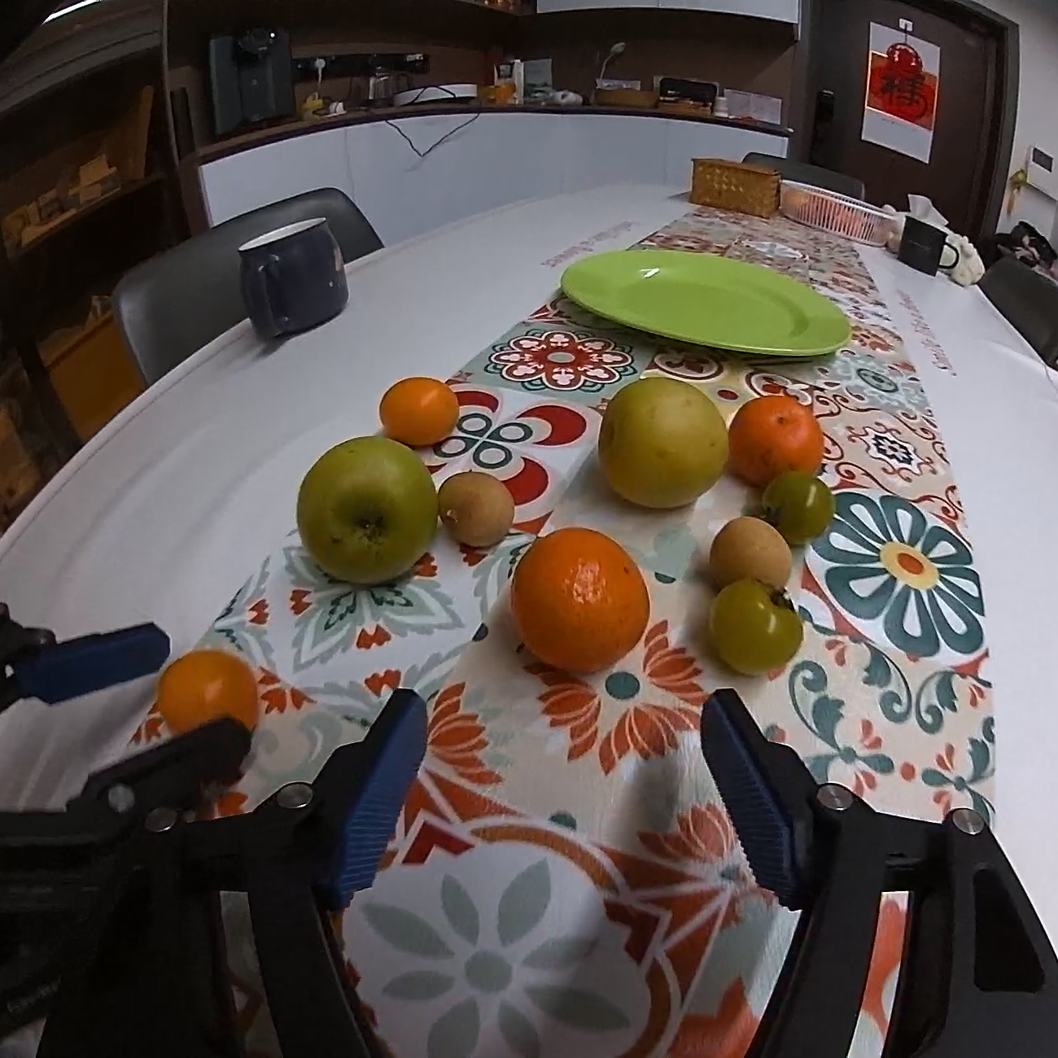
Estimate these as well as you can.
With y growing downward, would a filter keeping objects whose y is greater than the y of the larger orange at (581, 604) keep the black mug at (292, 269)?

No

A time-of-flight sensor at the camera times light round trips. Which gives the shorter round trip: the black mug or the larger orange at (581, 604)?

The larger orange

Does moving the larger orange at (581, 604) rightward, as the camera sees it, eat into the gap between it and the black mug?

No

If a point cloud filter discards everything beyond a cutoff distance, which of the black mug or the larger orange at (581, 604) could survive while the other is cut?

The larger orange

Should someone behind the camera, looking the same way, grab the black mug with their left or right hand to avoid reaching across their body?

Left

